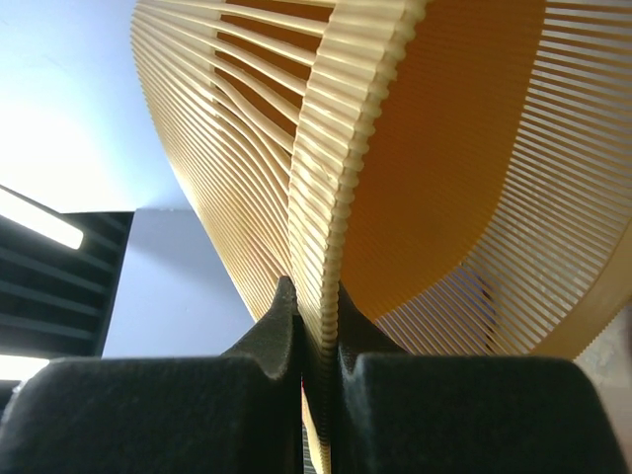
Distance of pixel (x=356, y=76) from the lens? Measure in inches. 2.9
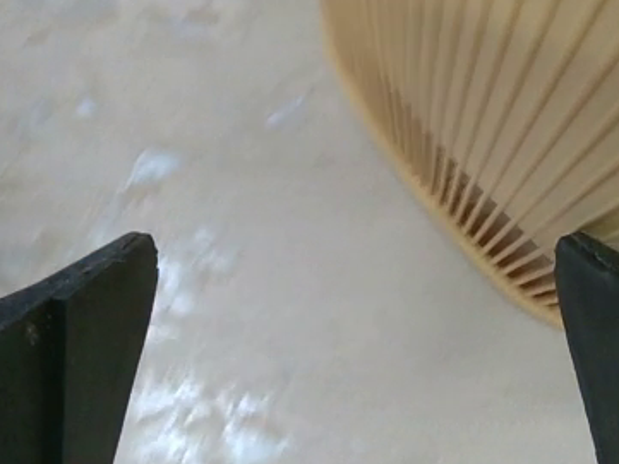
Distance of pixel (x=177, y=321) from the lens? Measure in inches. 12.6
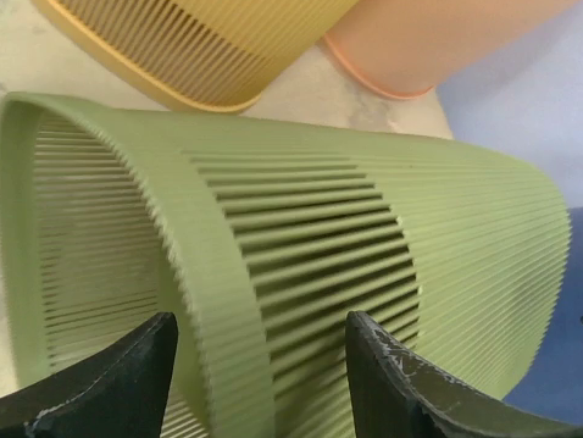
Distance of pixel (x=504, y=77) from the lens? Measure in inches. 24.7
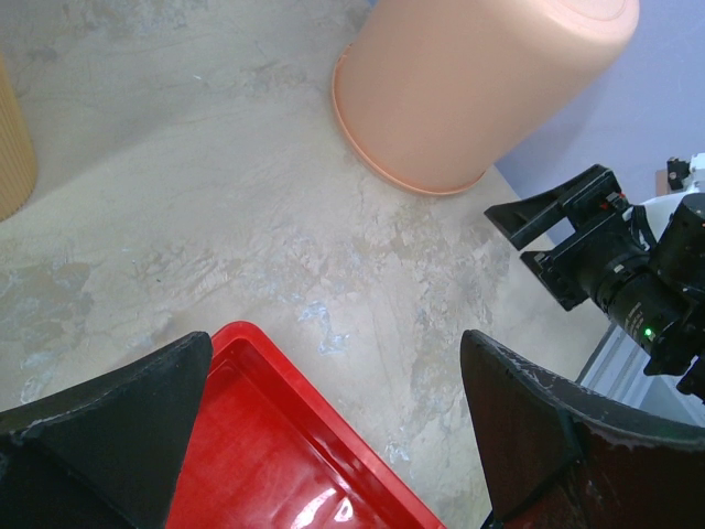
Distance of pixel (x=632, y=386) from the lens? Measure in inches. 23.1
